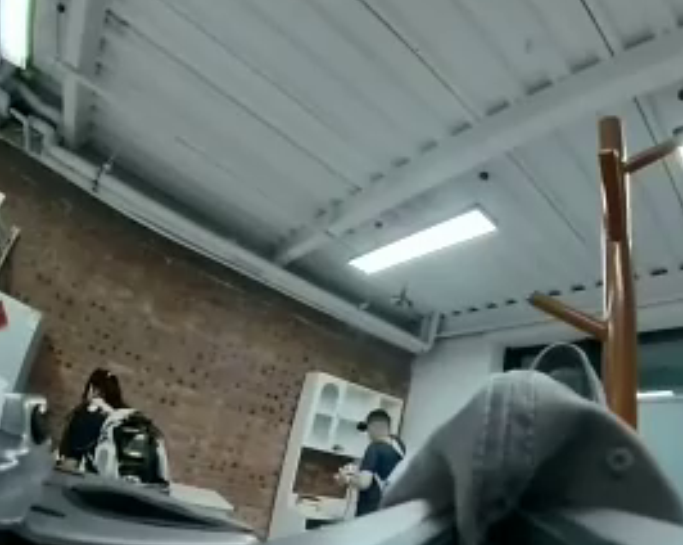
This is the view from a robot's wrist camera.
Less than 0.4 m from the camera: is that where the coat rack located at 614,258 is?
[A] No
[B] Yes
B
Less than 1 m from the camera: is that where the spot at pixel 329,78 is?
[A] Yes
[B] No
B
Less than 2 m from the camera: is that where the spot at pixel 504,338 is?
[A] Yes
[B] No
B
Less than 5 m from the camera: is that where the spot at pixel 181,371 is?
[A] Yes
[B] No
A
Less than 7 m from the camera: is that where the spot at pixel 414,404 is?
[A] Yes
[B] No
A
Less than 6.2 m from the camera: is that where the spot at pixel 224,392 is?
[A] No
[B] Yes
B
